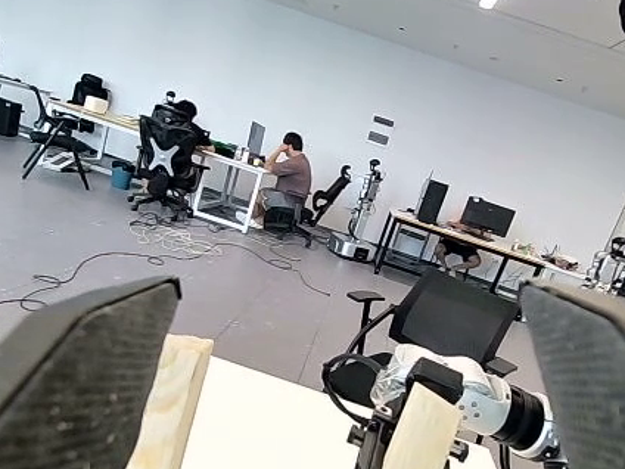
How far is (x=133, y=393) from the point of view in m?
0.08

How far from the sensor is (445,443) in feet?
0.91

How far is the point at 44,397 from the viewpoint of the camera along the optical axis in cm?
5.9

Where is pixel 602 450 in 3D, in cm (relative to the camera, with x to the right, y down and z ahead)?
(4.3, 3.2, 6.3)

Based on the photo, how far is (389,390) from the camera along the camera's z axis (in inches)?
13.38

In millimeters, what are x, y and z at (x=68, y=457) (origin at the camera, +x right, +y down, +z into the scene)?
(-33, 30, 62)

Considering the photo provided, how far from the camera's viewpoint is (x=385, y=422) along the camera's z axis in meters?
0.32

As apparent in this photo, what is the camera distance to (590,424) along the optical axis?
66 mm

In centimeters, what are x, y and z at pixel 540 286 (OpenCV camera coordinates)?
(4.5, 1.0, 8.4)

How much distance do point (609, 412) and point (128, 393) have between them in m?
0.08

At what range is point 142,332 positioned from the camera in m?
0.08

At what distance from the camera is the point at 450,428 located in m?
0.28

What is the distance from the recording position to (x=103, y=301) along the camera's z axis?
7.3 centimetres
